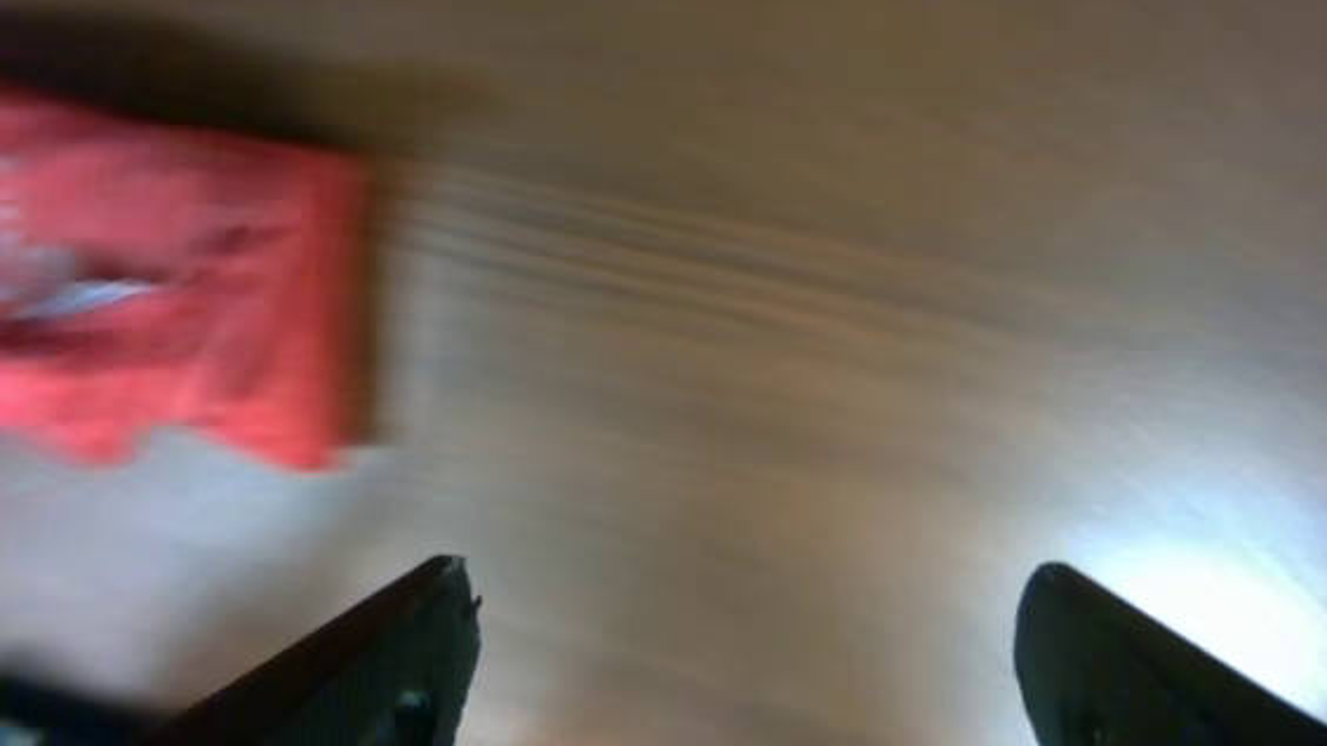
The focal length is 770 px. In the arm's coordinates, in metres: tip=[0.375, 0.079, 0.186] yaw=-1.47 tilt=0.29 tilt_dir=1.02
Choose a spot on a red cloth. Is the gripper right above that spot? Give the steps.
Red cloth: pixel (212, 212)
Going straight down, the gripper lands at: (870, 284)
Error right in the image ≈ -0.248 m
Error up in the image ≈ 0.022 m
Image right, in the arm's axes = (cos(yaw), sin(yaw)) = (cos(-1.47), sin(-1.47)) = (0.101, -0.995)
Image up, in the arm's axes = (-sin(yaw), cos(yaw)) = (0.995, 0.101)
Move = error right × image right + error up × image up = -0.248 × (0.101, -0.995) + 0.022 × (0.995, 0.101) = (-0.003, 0.249) m
New position = tip + move = (0.375, 0.079) + (-0.003, 0.249) = (0.372, 0.328) m
Length of the move = √((-0.003)² + 0.249²) = 0.249 m
Lined up (within 0.02 m)? 0.249 ≥ 0.02, so no
